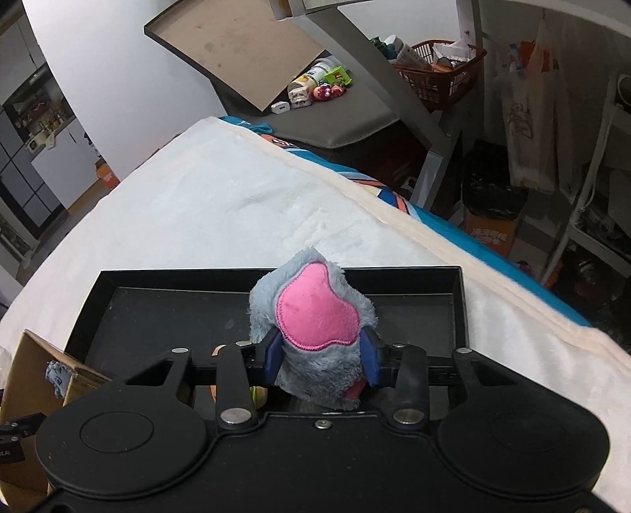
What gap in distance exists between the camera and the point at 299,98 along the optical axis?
0.614 metres

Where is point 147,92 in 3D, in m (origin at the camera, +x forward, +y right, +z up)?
(1.157, -0.935, 0.891)

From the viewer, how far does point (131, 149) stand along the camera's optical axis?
1262 mm

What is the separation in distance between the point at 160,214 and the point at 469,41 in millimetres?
687

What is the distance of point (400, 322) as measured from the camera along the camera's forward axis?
0.210m

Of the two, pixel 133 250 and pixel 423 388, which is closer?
pixel 423 388

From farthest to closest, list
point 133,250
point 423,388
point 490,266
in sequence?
point 133,250 > point 490,266 > point 423,388

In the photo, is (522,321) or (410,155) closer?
(522,321)

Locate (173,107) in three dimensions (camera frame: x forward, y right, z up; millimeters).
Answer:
(1293, -823, 838)

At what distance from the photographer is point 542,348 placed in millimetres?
156

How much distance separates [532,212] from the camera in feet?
1.926

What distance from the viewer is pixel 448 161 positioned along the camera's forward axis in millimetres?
587

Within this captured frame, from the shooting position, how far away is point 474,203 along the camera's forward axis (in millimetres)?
539

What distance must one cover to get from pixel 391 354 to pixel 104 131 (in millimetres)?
1720

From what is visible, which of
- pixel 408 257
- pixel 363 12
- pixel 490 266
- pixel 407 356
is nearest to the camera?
pixel 407 356

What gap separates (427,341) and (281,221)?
0.194 m

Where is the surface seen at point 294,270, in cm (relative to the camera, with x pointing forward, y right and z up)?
(14.4, -1.5, -0.5)

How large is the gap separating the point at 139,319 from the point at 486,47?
743 millimetres

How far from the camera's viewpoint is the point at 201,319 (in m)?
0.263

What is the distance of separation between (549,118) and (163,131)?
1.669 m

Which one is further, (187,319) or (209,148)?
(209,148)

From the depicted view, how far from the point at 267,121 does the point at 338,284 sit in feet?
1.920

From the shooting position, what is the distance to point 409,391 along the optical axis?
6.7 cm
